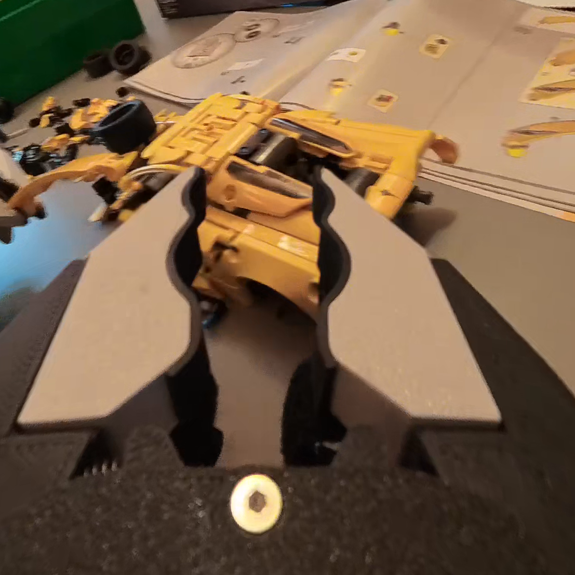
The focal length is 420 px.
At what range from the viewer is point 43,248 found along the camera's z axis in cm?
31.7

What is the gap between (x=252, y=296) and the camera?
23.0cm

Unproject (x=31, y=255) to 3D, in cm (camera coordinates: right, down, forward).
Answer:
(-20.2, -2.9, 31.5)

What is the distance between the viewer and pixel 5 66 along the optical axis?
0.496 meters

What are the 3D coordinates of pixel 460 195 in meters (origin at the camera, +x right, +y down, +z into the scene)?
(0.097, -0.056, 0.236)

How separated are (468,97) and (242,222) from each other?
19.2 centimetres

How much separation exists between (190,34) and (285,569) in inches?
24.75

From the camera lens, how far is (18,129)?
1.595 feet

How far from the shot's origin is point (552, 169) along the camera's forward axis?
0.229m

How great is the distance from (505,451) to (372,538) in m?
0.025

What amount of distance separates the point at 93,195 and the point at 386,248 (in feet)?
1.041

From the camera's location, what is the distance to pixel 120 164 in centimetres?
27.0

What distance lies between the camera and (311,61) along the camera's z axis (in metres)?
0.340

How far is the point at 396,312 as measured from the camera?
8.4cm

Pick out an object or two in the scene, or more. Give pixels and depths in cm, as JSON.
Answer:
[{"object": "green plastic bin", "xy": [36, 35], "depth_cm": 49.5}, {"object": "open grey instruction booklet", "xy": [467, 94], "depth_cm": 27.6}, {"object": "yellow panel", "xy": [46, 186], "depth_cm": 18.3}]
